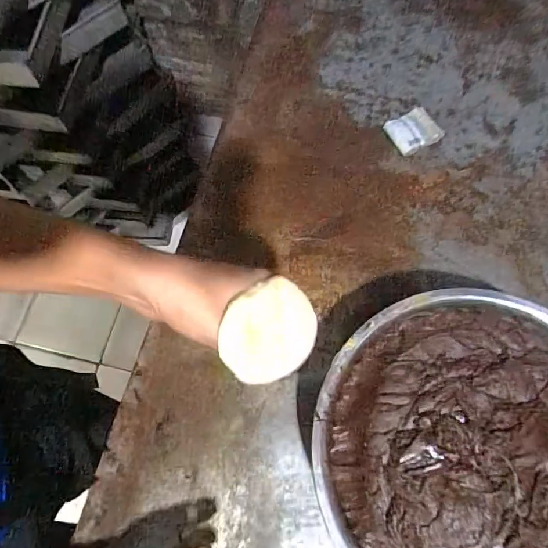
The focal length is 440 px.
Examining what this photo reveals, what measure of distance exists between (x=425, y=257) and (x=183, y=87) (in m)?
1.151

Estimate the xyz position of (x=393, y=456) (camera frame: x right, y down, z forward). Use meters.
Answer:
(0.130, 0.200, 0.481)

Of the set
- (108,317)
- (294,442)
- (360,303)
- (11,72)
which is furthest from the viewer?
(108,317)

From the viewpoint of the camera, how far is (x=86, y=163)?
1.032 m

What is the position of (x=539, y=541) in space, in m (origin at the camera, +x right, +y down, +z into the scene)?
(0.273, 0.275, 0.452)

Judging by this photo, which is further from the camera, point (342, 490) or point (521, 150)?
point (521, 150)

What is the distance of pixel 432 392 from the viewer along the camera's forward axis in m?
0.502

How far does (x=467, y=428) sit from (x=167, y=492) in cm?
38.0

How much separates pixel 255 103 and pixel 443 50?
1.240 ft

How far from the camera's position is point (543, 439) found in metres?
0.478

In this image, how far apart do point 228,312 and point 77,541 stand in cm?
45.0

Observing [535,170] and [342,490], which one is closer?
[342,490]

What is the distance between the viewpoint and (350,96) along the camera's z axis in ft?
2.620

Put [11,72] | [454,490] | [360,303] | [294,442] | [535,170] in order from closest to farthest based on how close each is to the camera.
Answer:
1. [454,490]
2. [294,442]
3. [360,303]
4. [535,170]
5. [11,72]

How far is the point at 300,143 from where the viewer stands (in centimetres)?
76.4

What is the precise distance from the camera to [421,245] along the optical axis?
68.3 centimetres

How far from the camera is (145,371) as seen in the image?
0.627m

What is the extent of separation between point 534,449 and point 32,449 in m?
0.548

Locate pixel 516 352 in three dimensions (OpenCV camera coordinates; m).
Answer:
(0.285, 0.092, 0.516)

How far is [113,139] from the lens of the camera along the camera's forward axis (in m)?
1.054

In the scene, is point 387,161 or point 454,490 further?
point 387,161

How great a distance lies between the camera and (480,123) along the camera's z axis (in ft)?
2.521

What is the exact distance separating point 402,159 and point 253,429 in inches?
19.55
